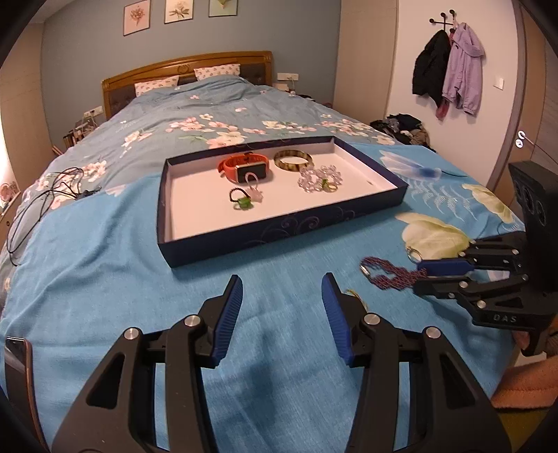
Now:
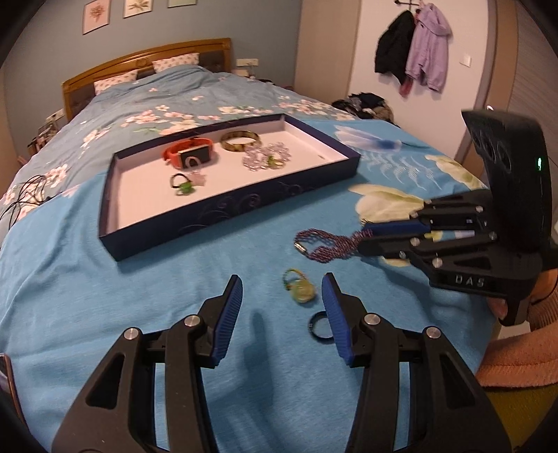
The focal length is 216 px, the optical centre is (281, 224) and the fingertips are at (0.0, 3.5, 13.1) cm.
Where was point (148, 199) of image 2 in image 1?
[205, 209]
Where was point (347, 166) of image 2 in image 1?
[395, 195]
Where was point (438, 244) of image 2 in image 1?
[482, 286]
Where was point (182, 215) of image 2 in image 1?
[246, 231]
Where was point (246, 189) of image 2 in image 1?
[308, 212]
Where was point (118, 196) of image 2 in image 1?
[171, 203]
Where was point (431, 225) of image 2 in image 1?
[474, 264]
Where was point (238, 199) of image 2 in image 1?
[300, 220]
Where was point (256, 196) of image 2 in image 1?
[316, 218]
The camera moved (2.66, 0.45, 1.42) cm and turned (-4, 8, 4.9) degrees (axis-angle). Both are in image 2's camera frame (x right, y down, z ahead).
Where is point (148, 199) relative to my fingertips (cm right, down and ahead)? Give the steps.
Match in image 1: (205, 209)
Lens distortion: too large to triangulate
Depth by eye ≈ 20.8 cm
Right of the camera ≈ -15.0 cm
Down from the camera ≈ -2.9 cm
From the fingertips = (right, down, depth) - fingertips = (-15.0, -2.9, 20.8) - (0.0, 3.5, 13.1) = (-15.0, -6.4, 7.7) cm
If I closed now, would that point be between the fingertips? no
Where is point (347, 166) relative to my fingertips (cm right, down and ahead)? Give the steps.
Match in image 1: (395, 195)
Lens distortion: too large to triangulate
Depth by eye ≈ 24.7 cm
Right of the camera ≈ 8.0 cm
Down from the camera ≈ -7.1 cm
From the fingertips = (right, down, depth) - fingertips = (8.0, -7.1, 24.7) - (0.0, 3.5, 13.1) = (8.0, -10.6, 11.6) cm
If I closed now, would that point be between the fingertips? no
